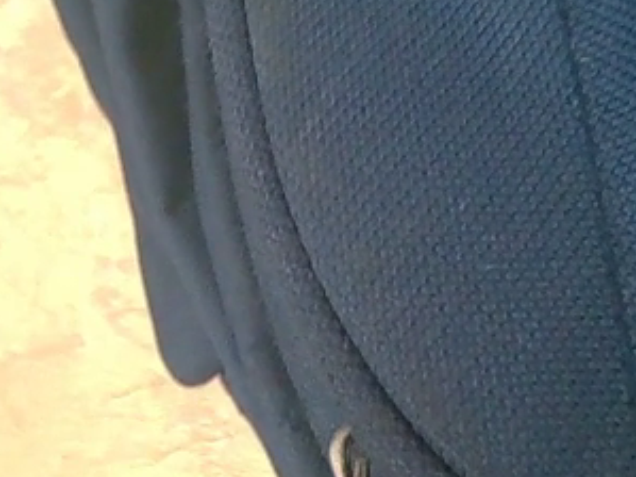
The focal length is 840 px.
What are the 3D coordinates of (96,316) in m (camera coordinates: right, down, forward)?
(-0.060, 0.021, 0.231)

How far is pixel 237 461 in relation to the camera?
7.87 inches

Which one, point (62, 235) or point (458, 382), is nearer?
point (458, 382)

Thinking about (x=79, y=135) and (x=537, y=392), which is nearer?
(x=537, y=392)

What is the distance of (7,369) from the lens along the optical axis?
24.3cm

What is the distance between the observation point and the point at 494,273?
0.062 metres

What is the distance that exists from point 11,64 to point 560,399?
0.245m

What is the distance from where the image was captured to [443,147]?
0.066 metres

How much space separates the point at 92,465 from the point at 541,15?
7.44 inches

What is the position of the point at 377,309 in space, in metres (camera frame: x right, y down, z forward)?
(0.005, 0.005, 0.064)

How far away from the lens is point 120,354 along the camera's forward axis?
22.4cm

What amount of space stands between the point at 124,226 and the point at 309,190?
6.79 inches

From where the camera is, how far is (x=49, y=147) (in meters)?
0.252

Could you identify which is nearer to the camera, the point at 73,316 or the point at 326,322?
the point at 326,322

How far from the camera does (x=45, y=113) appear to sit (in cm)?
25.5

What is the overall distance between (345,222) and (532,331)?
0.055 ft

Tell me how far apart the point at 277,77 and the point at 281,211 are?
0.011m

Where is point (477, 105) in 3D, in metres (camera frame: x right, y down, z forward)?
(0.013, -0.011, 0.066)

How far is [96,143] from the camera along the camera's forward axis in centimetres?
24.2

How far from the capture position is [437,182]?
0.065 meters

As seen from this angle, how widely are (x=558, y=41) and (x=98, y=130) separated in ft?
0.640
